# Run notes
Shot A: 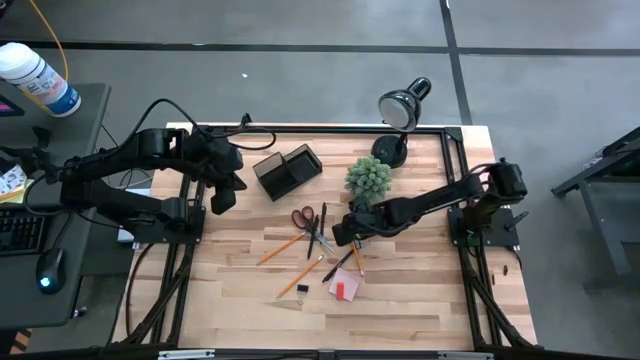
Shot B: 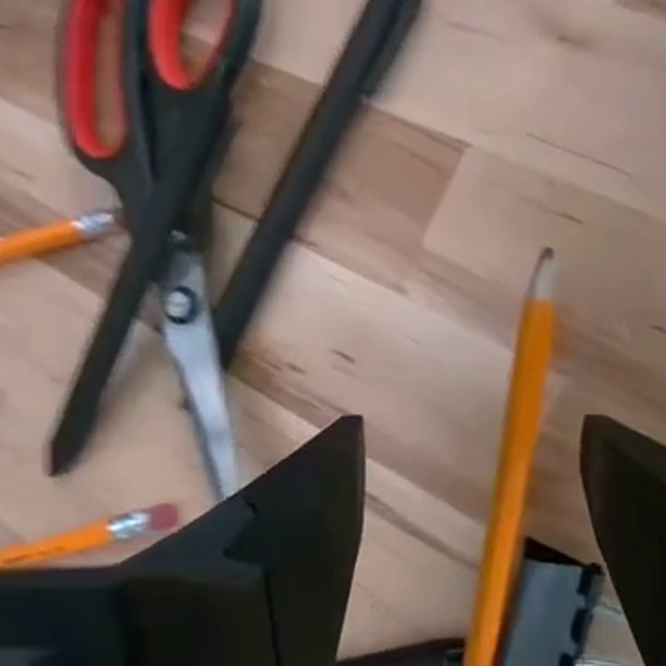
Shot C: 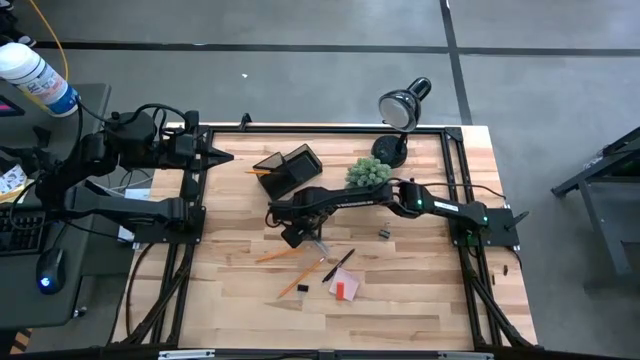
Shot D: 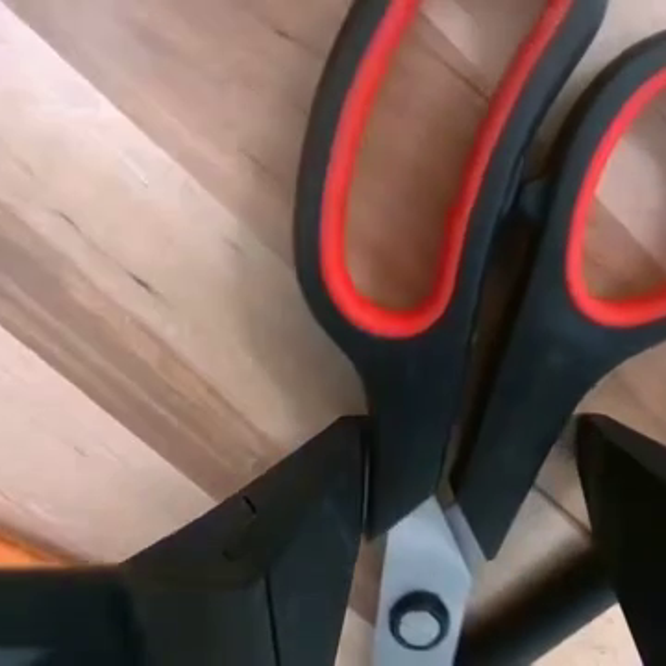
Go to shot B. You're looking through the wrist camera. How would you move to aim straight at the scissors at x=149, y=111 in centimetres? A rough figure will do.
9 to the left / 6 up
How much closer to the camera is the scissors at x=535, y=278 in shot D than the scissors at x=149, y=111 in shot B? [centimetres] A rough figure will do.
9
